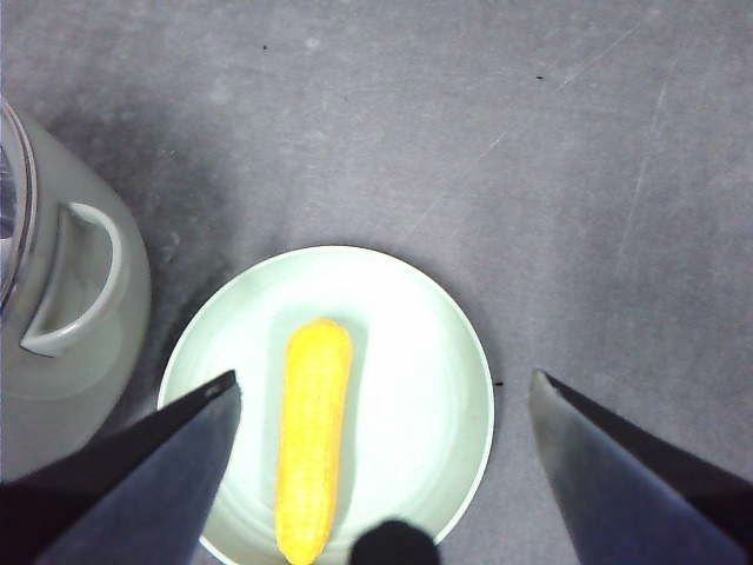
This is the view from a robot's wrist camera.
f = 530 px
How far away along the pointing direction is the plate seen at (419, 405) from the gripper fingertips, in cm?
Roughly 16.8 cm.
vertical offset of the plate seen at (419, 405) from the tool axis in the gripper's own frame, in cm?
Move the gripper 12.2 cm down.
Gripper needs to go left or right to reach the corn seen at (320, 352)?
Left, that's it.
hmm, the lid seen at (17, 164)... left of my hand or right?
The lid seen at (17, 164)? left.
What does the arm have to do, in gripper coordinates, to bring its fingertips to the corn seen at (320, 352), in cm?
The gripper should go 3.8 cm to the left, 8.0 cm down and 16.0 cm forward.
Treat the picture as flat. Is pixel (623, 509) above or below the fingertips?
Pixel (623, 509) appears below the fingertips in the picture.
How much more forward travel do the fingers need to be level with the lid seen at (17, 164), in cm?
14.5 cm.
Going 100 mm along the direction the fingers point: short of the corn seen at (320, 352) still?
yes
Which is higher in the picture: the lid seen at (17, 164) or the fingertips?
In the picture, the lid seen at (17, 164) appears higher than the fingertips.
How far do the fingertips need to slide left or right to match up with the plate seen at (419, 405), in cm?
It's 2.2 cm to the right.
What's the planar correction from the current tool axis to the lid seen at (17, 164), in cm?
To line the gripper up with the lid seen at (17, 164) in its own frame, it should move 17.8 cm to the left and 3.2 cm up.
